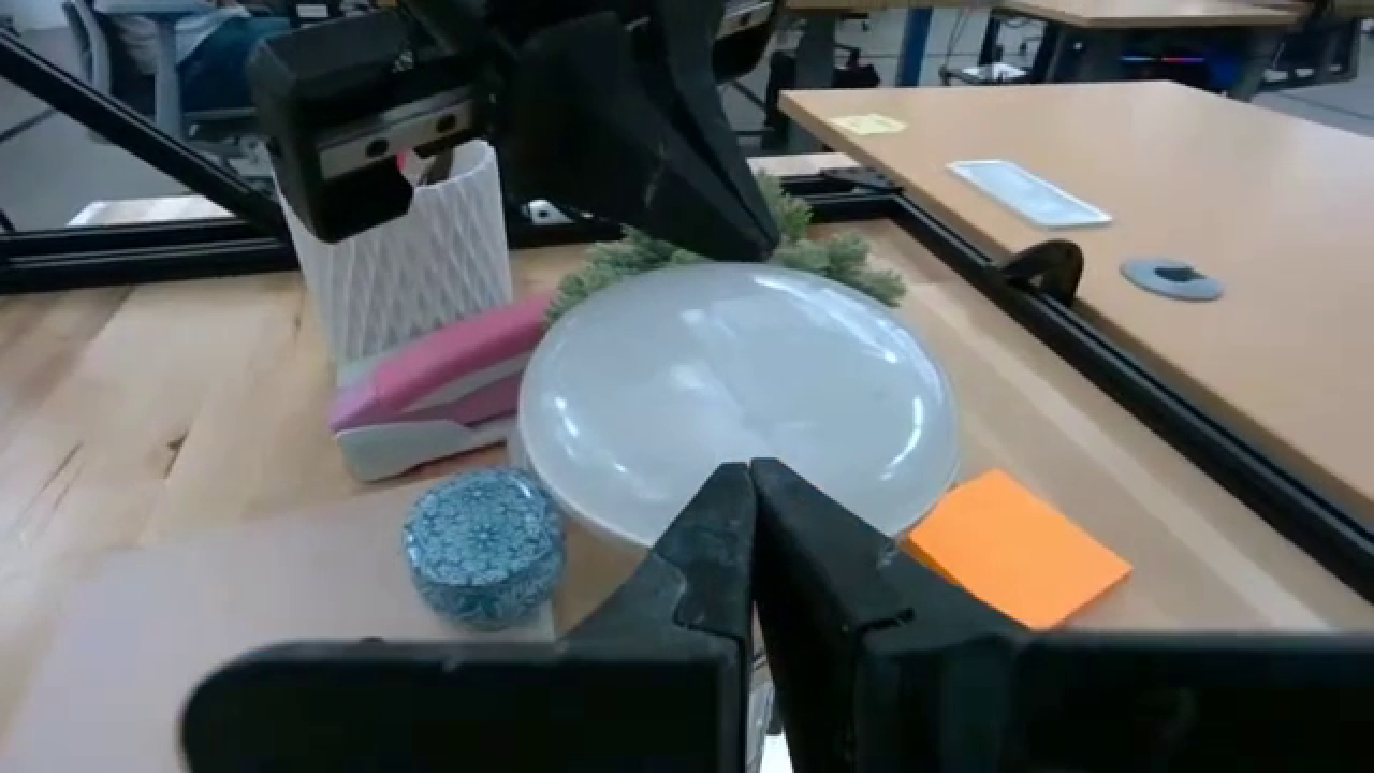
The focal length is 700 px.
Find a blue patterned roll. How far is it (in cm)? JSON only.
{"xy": [484, 527], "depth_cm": 27.4}
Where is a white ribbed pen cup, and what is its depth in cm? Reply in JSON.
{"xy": [408, 278], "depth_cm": 37.6}
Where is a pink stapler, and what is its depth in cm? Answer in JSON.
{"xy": [426, 396], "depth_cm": 33.8}
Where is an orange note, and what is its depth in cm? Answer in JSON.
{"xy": [1003, 546], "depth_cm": 32.3}
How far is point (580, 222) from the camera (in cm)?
57.8
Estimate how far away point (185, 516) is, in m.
0.33
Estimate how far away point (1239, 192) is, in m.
0.74
